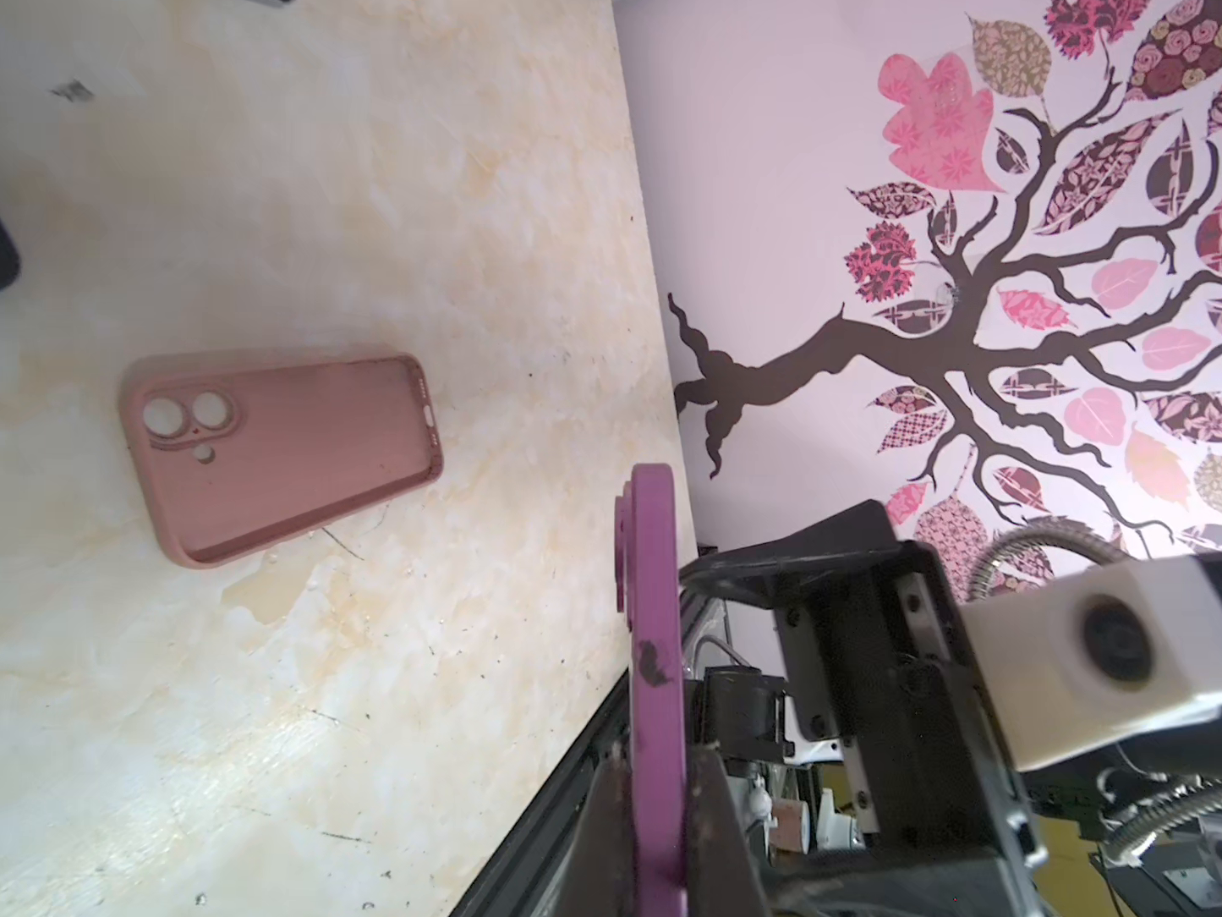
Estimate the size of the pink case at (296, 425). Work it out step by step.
Real size ≈ 15.1 cm
Opposite edges: (137, 476), (425, 385)
Apparent size = √((425 - 137)² + (476 - 385)²) = 302 px
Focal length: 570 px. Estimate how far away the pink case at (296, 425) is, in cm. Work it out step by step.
Distance from the camera = focal length × real size / apparent size = 570 × 15.1 / 302 = 28.5 cm
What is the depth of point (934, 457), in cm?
71.7
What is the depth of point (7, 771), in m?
0.18
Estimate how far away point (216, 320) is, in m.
0.25
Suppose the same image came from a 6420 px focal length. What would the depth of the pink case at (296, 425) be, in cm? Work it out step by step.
Distance from the camera = focal length × real size / apparent size = 6420 × 15.1 / 302 = 321.0 cm
